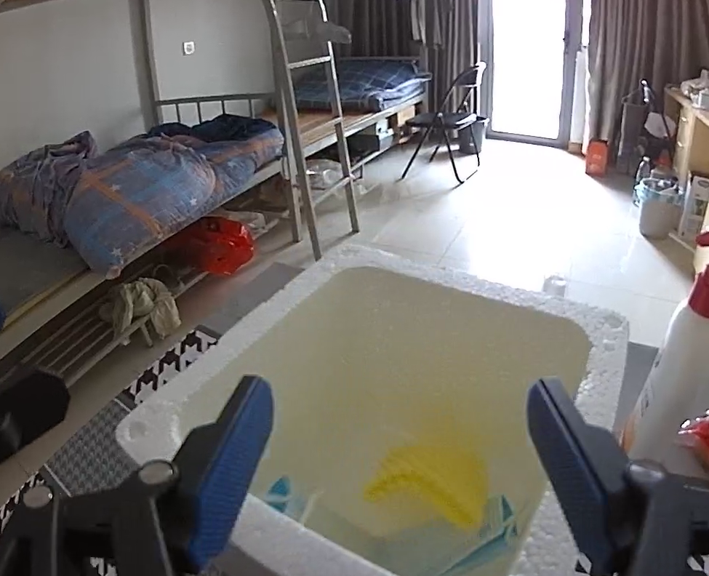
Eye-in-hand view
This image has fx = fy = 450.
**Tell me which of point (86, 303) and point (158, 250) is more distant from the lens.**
Point (158, 250)

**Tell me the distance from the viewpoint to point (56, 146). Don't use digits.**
One hundred seventy-one centimetres

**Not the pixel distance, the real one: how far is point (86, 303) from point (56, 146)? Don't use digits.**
Eighty-one centimetres

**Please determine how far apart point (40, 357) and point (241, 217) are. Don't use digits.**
One hundred nineteen centimetres

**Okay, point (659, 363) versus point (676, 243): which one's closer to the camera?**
Point (659, 363)

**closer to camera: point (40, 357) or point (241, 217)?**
Point (40, 357)

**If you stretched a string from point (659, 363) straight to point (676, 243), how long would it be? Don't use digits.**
Two hundred thirty-six centimetres

